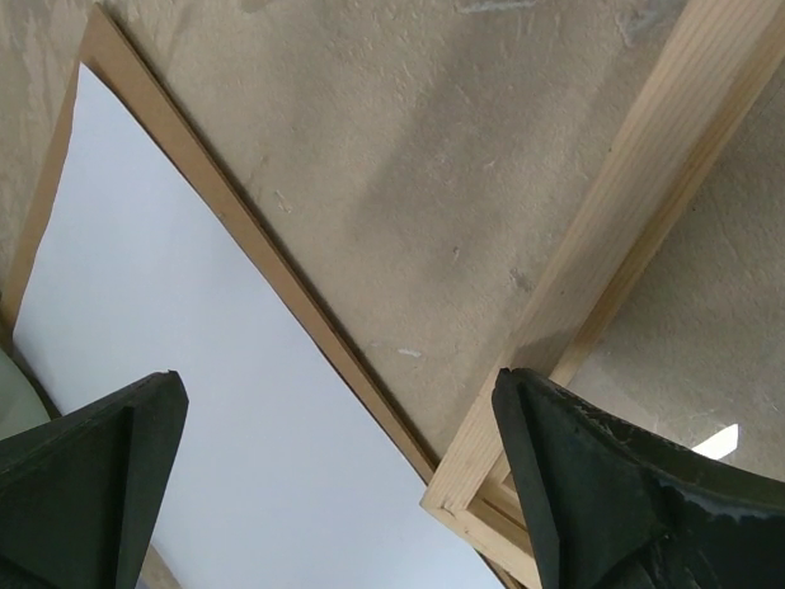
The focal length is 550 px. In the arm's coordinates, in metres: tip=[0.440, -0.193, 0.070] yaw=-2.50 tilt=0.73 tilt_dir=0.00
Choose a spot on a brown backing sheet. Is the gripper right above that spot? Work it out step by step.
Brown backing sheet: at (231, 221)
Spot straight below the gripper: (434, 315)
Error right in the picture ≈ -0.089 m
Error up in the picture ≈ 0.019 m
Picture right, in the arm's axes = (cos(yaw), sin(yaw)) = (cos(-2.50), sin(-2.50)) = (-0.801, -0.598)
Picture up, in the arm's axes = (-sin(yaw), cos(yaw)) = (0.598, -0.801)
Move = error right × picture right + error up × picture up = -0.089 × (-0.801, -0.598) + 0.019 × (0.598, -0.801) = (0.083, 0.038) m
Target = tip + move = (0.440, -0.193) + (0.083, 0.038) = (0.523, -0.155) m
Distance to move = √(0.083² + 0.038²) = 0.091 m
Lined up (within 0.02 m)? 0.091 ≥ 0.02, so no
